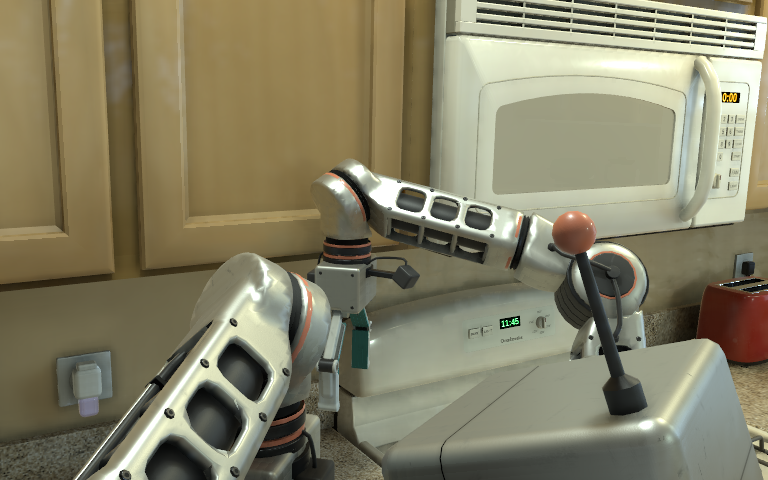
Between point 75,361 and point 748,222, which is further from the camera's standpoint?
point 748,222

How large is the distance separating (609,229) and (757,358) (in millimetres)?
874

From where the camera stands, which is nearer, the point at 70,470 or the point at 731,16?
the point at 70,470

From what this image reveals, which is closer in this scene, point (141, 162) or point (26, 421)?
point (141, 162)

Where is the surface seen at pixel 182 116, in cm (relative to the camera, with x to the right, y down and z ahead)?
(-24.9, -15.3, 89.6)

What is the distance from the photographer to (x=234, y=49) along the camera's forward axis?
3.017ft

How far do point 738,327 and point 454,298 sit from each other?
2.709ft

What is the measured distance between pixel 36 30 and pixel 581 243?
0.693m

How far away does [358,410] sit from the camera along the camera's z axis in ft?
4.635

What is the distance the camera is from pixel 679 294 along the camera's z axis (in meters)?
2.047

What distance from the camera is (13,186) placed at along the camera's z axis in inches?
31.97

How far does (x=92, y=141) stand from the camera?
0.836 m

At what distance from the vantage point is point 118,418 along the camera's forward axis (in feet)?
4.108

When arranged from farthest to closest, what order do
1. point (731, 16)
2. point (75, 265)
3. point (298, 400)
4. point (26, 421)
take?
point (731, 16) > point (26, 421) > point (75, 265) > point (298, 400)

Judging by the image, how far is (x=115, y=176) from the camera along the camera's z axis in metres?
0.875

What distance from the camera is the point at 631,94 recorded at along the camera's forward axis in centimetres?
124.3

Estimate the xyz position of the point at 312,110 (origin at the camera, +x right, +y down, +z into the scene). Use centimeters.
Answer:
(-9.8, -17.7, 99.1)

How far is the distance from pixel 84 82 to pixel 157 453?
60.0 cm

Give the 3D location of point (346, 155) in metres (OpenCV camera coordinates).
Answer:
(-0.053, -0.120, 1.031)

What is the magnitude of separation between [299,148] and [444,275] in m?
0.673

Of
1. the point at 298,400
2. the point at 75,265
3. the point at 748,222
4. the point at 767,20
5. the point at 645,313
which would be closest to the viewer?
the point at 298,400

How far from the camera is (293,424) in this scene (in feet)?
1.610

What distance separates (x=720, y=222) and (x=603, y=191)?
357mm
